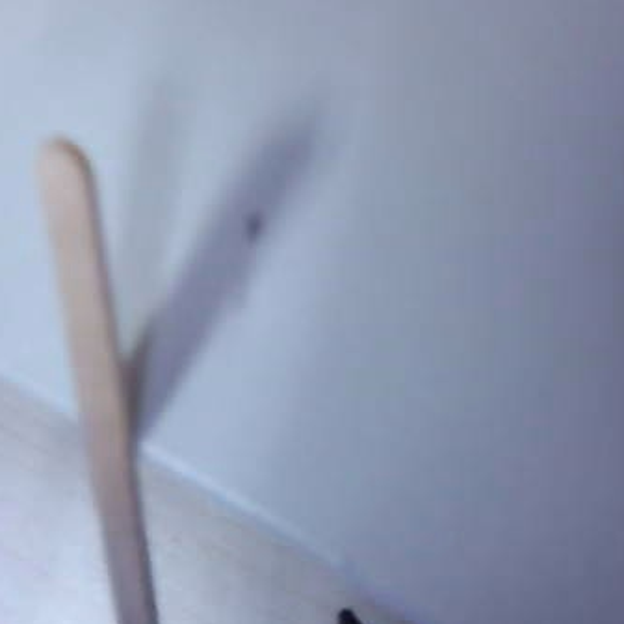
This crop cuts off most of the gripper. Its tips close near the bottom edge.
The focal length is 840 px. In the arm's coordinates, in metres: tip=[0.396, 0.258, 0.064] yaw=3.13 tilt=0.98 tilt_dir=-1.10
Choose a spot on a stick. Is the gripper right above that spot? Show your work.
Stick: at (106, 442)
Going straight down, the gripper lands at: (312, 599)
Error right in the image ≈ 0.011 m, ignoring height (the point only appears left of the landing spot because of the viewpoint)
Error up in the image ≈ 0.018 m
Image right, in the arm's axes = (cos(yaw), sin(yaw)) = (cos(3.13), sin(3.13)) = (-1.000, 0.012)
Image up, in the arm's axes = (-sin(yaw), cos(yaw)) = (-0.012, -1.000)
Move = error right * image right + error up * image up = 0.011 * (-1.000, 0.012) + 0.018 * (-0.012, -1.000) = (-0.011, -0.018) m
New position = tip + move = (0.396, 0.258) + (-0.011, -0.018) = (0.385, 0.240) m
Length of the move = sqrt((-0.011)^2 + (-0.018)^2) = 0.021 m
Lined up (within 0.02 m)? 0.021 >= 0.02, so no
